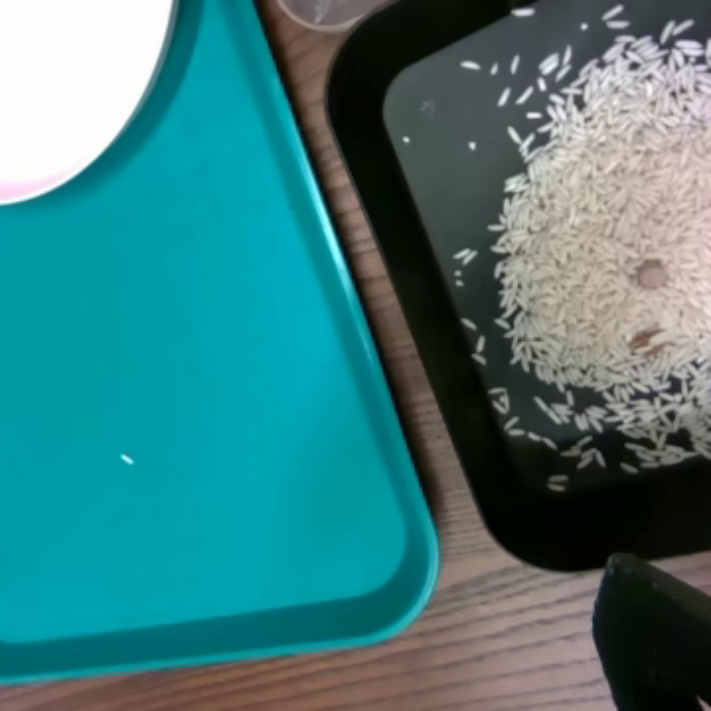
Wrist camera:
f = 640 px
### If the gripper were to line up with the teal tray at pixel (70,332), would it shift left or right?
Left.

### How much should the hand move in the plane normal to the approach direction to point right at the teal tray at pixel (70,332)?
10.2 centimeters to the left; 4.4 centimeters down.

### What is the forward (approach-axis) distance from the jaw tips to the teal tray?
About 20.3 centimeters.

